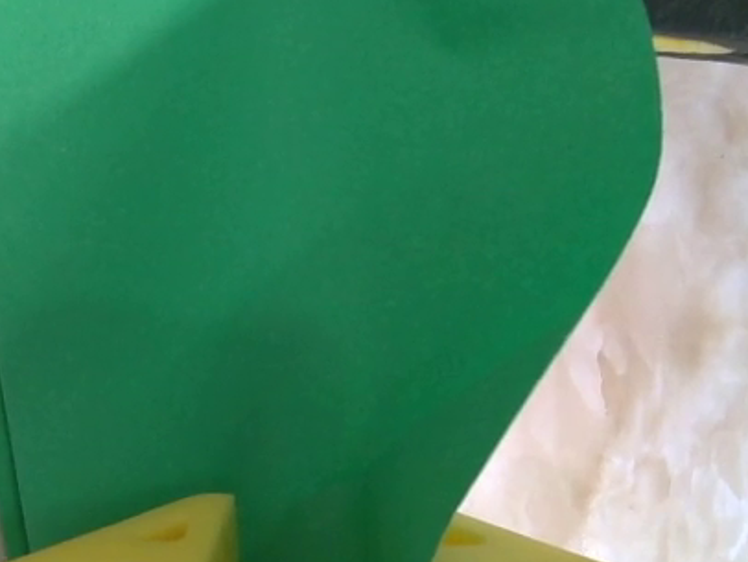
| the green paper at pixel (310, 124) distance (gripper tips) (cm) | 5.3 |
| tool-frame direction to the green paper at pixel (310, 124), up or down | up |
